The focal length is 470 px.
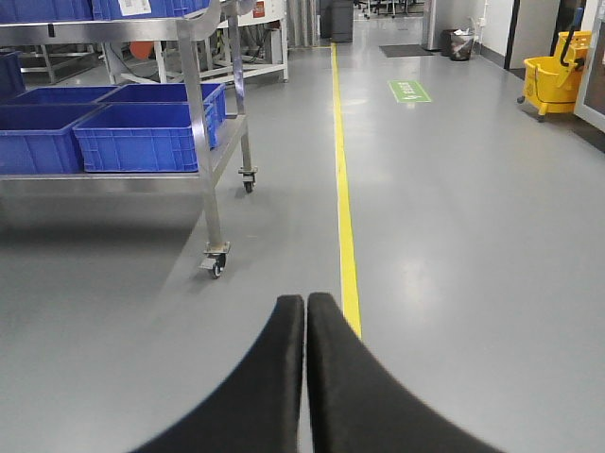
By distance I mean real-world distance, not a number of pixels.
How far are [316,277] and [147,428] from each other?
765mm

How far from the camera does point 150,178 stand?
1.625 metres

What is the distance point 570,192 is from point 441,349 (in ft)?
4.386

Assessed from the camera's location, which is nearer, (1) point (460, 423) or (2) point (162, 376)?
(1) point (460, 423)

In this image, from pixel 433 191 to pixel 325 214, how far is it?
23.10 inches

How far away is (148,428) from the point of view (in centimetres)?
119.0

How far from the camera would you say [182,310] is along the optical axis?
1.601m

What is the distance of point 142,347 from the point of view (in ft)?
4.758

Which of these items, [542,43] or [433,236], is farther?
[542,43]

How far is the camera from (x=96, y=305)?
164.5cm

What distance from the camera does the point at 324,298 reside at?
111mm

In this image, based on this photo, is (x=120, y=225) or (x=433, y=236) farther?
(x=120, y=225)

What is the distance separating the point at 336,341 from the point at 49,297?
1865mm

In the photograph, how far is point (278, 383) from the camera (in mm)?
76

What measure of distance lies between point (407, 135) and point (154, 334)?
2189 millimetres

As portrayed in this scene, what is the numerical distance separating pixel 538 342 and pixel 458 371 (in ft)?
0.938

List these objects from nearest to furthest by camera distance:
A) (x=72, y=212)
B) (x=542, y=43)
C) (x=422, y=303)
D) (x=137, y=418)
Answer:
1. (x=137, y=418)
2. (x=422, y=303)
3. (x=72, y=212)
4. (x=542, y=43)

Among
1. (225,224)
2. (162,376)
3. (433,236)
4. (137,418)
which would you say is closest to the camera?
(137,418)

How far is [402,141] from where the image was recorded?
3.027 m

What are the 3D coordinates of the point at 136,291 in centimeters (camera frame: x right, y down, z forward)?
(-59.9, 29.1, 170.9)

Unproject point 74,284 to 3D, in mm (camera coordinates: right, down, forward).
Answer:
(-848, 274, 1760)

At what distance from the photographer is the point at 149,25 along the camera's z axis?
4.485ft

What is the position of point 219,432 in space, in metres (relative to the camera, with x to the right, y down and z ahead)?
(-0.011, 0.029, 0.062)
